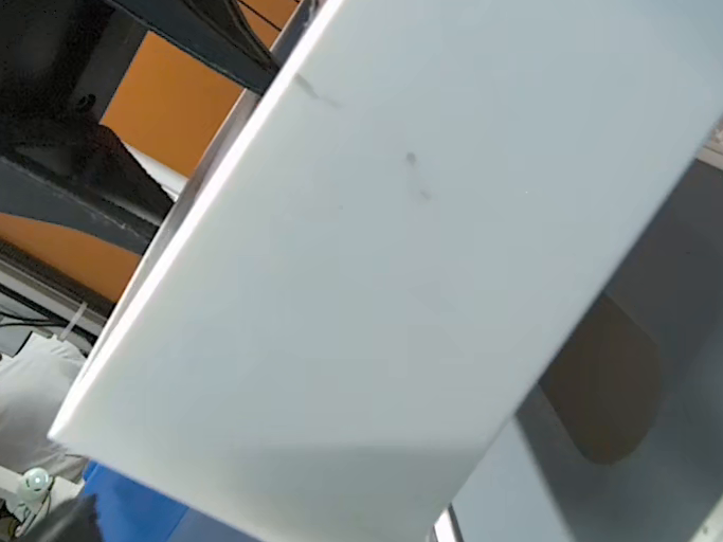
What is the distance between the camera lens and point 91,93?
0.25m

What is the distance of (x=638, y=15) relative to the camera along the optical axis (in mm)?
98

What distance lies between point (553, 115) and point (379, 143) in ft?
0.09

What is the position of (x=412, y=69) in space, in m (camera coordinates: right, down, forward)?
(0.007, -0.027, 0.098)

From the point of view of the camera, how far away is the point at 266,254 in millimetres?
107

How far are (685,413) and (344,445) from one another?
0.245 ft

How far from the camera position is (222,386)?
116 millimetres

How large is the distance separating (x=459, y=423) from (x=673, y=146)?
54 mm

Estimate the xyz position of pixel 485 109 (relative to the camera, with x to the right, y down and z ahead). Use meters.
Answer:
(0.018, -0.022, 0.101)

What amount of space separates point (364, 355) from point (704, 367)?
3.11 inches

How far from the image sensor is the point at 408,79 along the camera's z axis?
0.325 feet

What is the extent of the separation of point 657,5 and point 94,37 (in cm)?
19.1

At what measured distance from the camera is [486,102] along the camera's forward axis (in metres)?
0.10

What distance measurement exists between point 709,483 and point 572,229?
0.06 meters

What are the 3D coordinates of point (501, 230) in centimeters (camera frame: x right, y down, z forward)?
(2.2, -0.6, 10.8)

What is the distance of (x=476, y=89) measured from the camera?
100mm

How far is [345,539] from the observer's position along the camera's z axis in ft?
0.42

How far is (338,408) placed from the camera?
11.8cm
